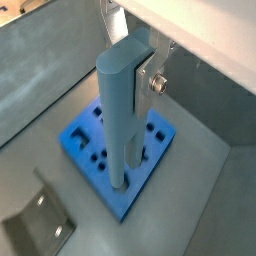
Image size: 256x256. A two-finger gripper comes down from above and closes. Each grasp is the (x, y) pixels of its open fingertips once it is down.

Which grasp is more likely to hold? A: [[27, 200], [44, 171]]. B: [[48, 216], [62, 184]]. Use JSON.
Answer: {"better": "B", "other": "off_balance"}

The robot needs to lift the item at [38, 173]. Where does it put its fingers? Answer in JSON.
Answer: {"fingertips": [[50, 207], [61, 194]]}

